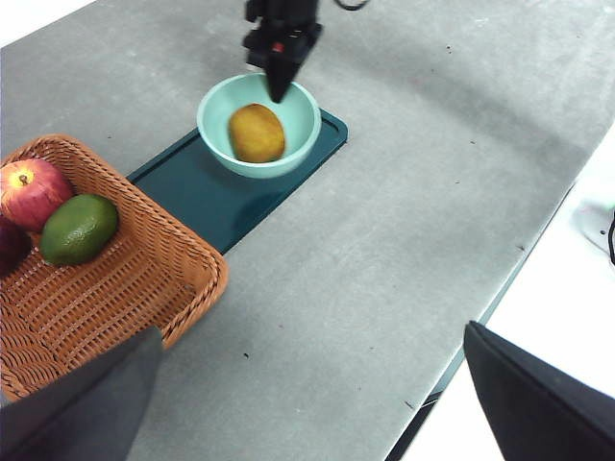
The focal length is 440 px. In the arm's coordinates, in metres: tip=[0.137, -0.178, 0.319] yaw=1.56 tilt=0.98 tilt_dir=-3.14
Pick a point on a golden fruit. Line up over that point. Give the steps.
Golden fruit: pixel (257, 132)
Where the gripper would land: below the image
Error right in the image ~ -0.072 m
Error up in the image ~ 0.335 m
Image right, in the arm's axes = (cos(yaw), sin(yaw)) = (cos(1.56), sin(1.56)) = (0.011, 1.000)
Image up, in the arm's axes = (-sin(yaw), cos(yaw)) = (-1.000, 0.011)
Move = error right * image right + error up * image up = -0.072 * (0.011, 1.000) + 0.335 * (-1.000, 0.011) = (-0.336, -0.068) m
New position = tip + move = (0.137, -0.178) + (-0.336, -0.068) = (-0.199, -0.246) m
Length of the move = sqrt((-0.336)**2 + (-0.068)**2) = 0.343 m
Lined up before moving (within 0.02 m)? 0.343 >= 0.02, so no
